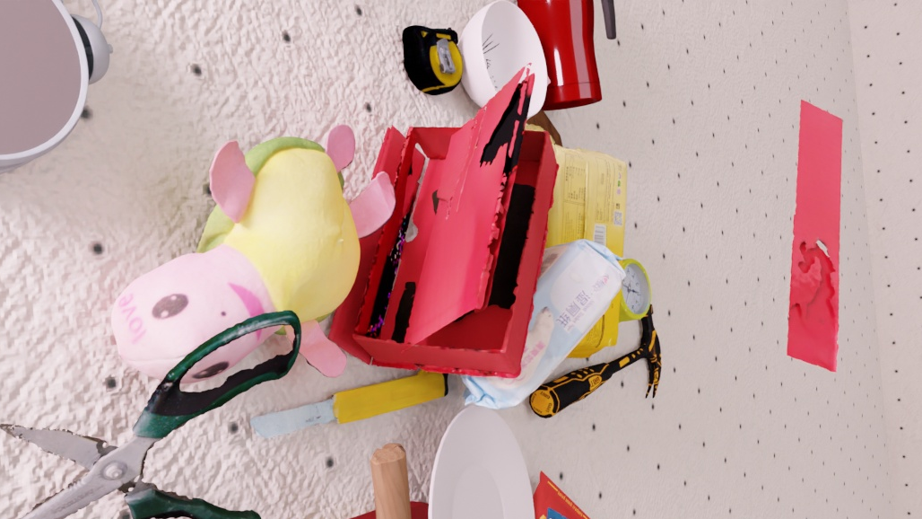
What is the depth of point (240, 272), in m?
0.520
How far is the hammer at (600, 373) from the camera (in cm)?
99.8
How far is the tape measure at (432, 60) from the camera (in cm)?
76.4
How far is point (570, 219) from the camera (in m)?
0.834
